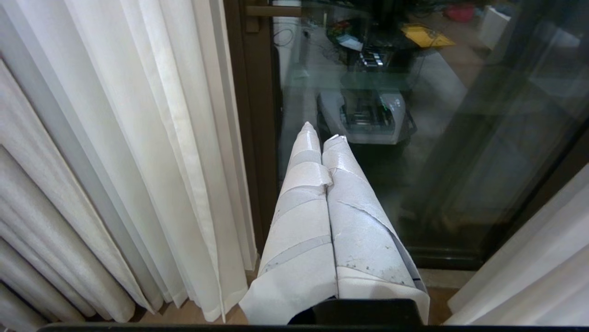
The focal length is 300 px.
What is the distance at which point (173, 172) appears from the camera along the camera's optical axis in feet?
2.151

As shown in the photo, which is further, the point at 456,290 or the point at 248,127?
the point at 456,290

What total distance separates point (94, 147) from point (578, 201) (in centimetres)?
114.2

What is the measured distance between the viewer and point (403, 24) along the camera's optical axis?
672 millimetres

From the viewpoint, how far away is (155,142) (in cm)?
59.3

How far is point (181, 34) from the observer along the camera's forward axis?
1.673ft

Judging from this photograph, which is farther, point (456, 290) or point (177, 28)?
point (456, 290)

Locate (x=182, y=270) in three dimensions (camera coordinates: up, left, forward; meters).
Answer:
(-0.299, 0.341, 0.903)

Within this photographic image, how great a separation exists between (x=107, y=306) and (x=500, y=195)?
53.79 inches

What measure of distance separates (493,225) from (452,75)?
0.692m

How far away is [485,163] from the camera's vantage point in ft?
3.060

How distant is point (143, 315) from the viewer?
1096mm

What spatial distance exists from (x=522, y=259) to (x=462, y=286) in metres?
0.363

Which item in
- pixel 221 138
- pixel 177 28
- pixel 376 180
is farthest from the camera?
pixel 376 180

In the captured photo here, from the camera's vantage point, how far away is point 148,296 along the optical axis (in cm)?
103.2

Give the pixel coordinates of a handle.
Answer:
[271, 11]

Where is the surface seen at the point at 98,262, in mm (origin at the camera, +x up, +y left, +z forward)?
(-258, 558, 841)

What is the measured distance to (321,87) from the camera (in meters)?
0.785
